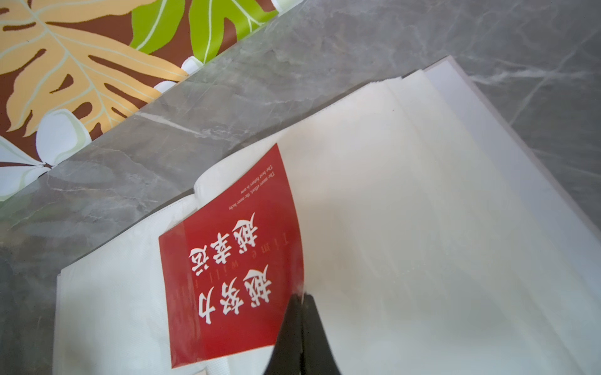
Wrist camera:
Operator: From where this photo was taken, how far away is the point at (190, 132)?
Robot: approx. 21.9 cm
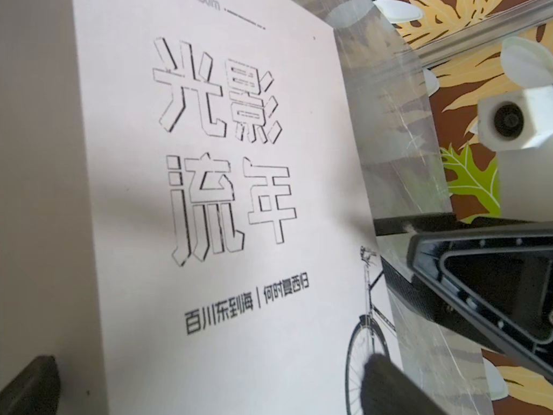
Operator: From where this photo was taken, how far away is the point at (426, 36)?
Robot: approx. 71.4 cm
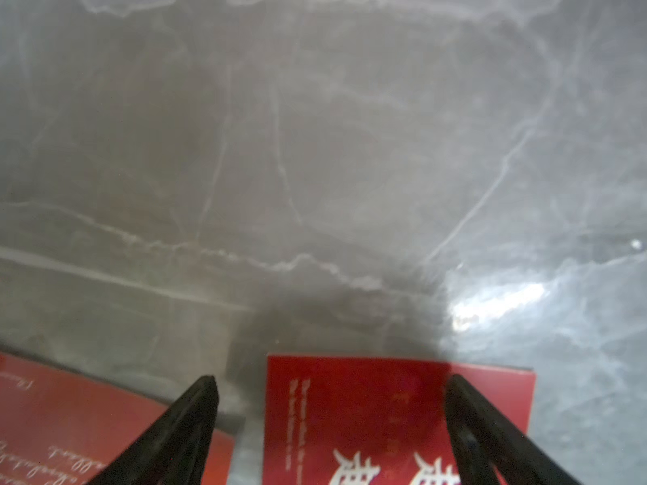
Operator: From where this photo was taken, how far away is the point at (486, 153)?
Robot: approx. 8.8 cm
